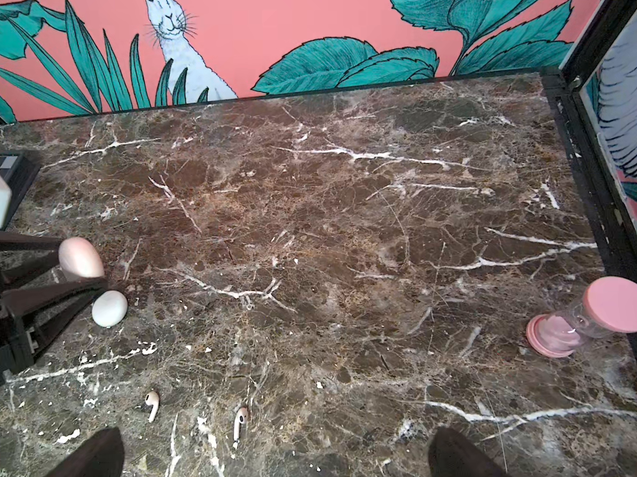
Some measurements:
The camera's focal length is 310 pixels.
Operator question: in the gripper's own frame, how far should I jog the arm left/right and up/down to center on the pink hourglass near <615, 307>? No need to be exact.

Right: 11 inches, then down: 2 inches

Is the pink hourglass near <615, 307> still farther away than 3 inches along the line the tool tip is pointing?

Yep

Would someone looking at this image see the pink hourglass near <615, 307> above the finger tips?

Yep

